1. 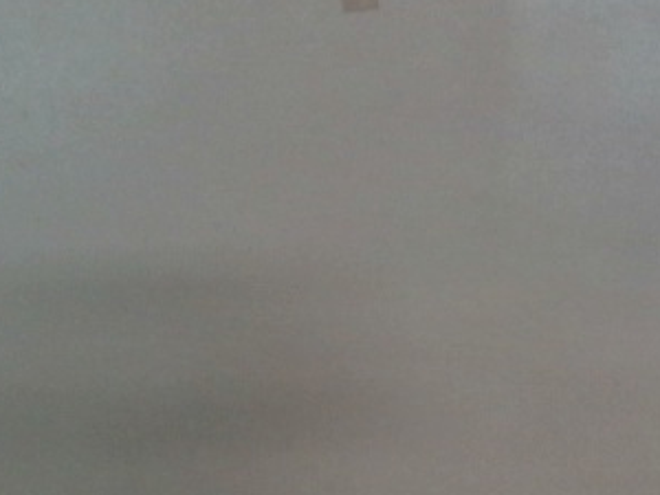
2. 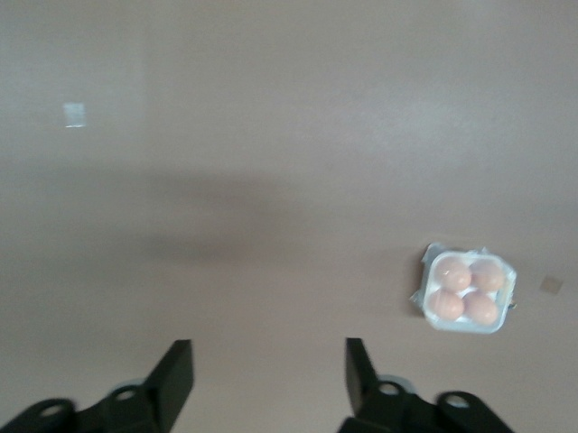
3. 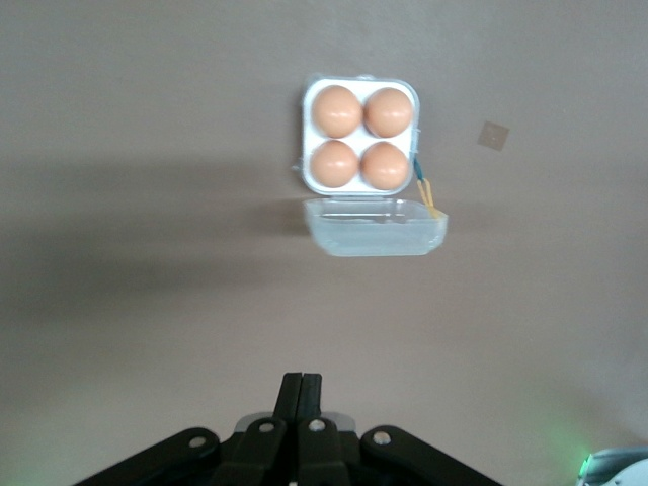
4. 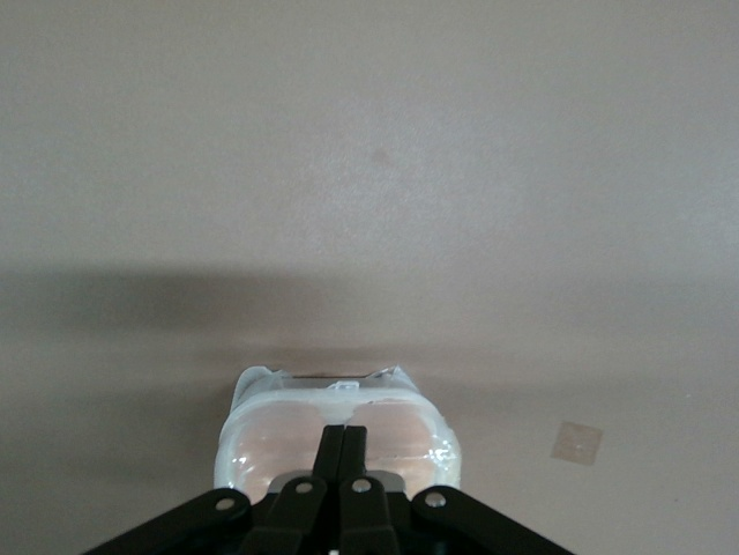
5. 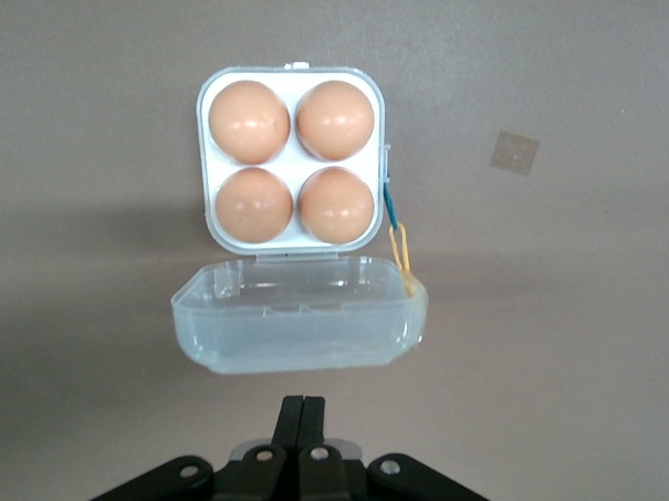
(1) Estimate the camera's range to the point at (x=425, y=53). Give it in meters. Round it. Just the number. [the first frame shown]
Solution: 0.55
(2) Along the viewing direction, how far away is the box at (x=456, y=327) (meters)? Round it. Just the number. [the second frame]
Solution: 0.46
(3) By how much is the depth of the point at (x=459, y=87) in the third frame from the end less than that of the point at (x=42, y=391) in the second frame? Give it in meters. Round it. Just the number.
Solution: 0.15
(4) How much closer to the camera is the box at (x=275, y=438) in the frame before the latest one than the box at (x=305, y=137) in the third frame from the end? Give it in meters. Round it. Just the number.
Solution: 0.16
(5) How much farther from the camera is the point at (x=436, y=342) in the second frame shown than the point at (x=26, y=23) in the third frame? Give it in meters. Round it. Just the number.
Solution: 0.21
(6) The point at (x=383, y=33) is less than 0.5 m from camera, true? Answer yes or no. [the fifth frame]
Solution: Yes
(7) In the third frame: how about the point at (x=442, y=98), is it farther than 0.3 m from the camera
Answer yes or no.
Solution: Yes
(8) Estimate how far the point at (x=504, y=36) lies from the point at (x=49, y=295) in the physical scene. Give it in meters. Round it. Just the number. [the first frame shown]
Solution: 0.35
